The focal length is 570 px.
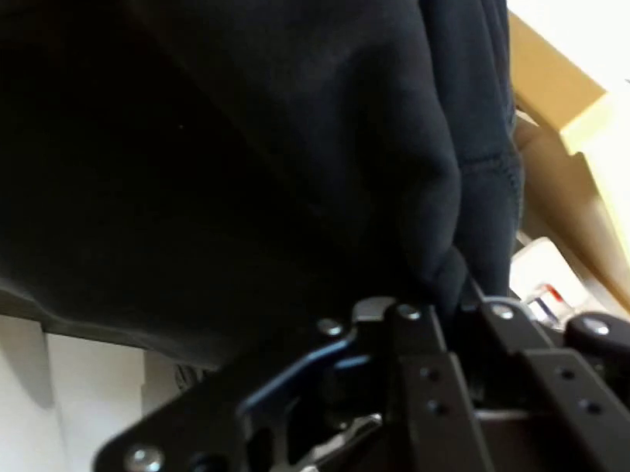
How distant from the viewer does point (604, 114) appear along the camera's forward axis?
604 millimetres

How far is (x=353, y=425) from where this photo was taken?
129mm

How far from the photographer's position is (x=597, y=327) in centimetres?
12.0

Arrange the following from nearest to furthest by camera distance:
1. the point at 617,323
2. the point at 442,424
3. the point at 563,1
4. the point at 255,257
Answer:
the point at 442,424 < the point at 617,323 < the point at 255,257 < the point at 563,1

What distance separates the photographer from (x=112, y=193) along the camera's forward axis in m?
0.17

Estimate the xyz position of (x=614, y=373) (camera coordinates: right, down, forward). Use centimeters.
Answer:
(6.1, 2.8, 11.4)

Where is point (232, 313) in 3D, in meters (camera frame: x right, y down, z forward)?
(-0.024, 0.023, 0.166)

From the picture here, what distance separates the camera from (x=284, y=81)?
134 mm

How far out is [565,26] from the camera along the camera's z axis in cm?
92.7

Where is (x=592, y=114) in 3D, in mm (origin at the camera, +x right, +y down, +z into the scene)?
(292, -129, 594)

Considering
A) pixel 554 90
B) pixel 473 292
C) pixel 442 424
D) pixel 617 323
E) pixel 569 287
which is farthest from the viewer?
pixel 569 287

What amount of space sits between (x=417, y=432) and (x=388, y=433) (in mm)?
11

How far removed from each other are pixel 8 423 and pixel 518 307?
183.4 cm

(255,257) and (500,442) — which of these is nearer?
(500,442)

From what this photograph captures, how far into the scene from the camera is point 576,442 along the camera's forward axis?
3.20 inches

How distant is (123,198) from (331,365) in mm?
89

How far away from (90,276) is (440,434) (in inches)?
4.95

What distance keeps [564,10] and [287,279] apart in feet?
3.02

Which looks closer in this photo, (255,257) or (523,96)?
(255,257)

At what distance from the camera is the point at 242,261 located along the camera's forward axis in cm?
16.6

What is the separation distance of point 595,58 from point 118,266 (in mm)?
1079

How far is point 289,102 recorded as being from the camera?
0.444 ft
